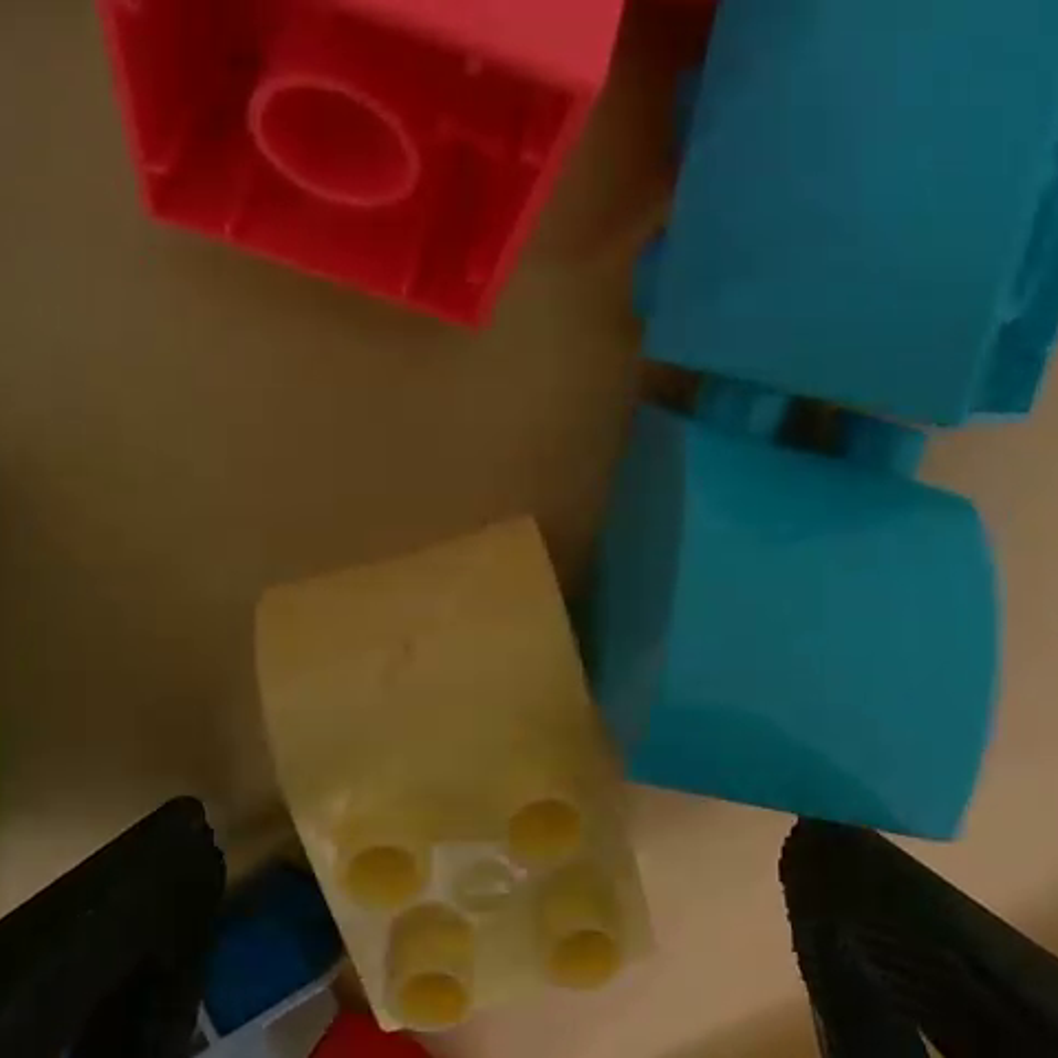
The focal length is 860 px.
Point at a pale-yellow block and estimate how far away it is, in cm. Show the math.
Location: (455, 761)
Edge pixels: (388, 562), (512, 994)
Size in pixels = sqrt((512 - 388)^2 + (994 - 562)^2) = 449 px
Real size: about 4.9 cm
Distance from the camera = focal length * real size / size in pixels = 860 * 4.9 / 449 = 9.4 cm
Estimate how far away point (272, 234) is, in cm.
7.5
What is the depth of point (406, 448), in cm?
9.5
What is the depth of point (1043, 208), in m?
0.078
